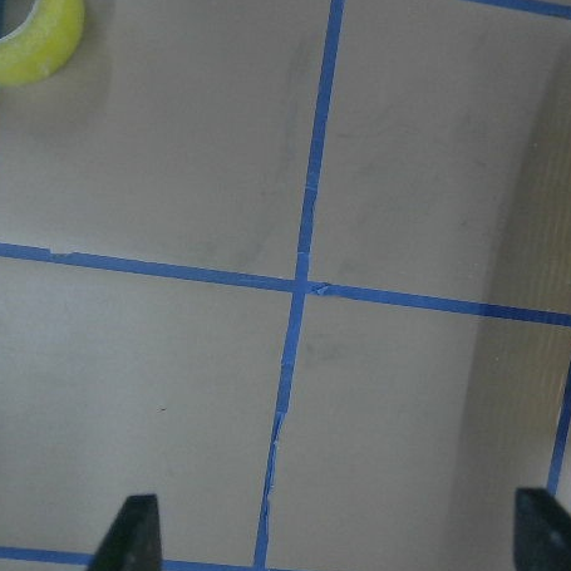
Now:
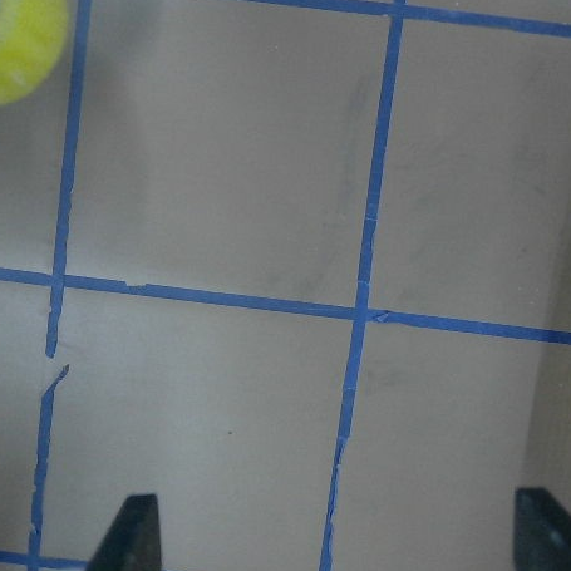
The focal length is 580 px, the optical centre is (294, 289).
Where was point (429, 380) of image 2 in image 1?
[369, 354]
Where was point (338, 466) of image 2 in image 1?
[275, 442]
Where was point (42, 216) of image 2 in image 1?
out of view
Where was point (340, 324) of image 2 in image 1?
[279, 296]
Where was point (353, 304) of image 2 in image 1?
[292, 276]
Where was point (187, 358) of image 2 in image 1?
[117, 331]
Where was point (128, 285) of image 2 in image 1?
[52, 253]
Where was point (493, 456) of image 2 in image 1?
[431, 429]
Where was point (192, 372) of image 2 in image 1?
[123, 346]
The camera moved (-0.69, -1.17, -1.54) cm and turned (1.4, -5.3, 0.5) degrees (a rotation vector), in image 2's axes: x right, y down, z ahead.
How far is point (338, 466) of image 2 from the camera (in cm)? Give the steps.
In image 1: (275, 442)
Lens distortion: small
With the camera's turn undone = (275, 442) rotated by (-1.4, 5.3, -0.5) degrees = (330, 457)
Disparity in y = 457 − 466 = -9 px, too small to triangulate
Depth ≈ 48.1 cm
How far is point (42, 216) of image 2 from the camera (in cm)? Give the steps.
In image 1: out of view, so can't triangulate
Depth ≈ 46.4 cm
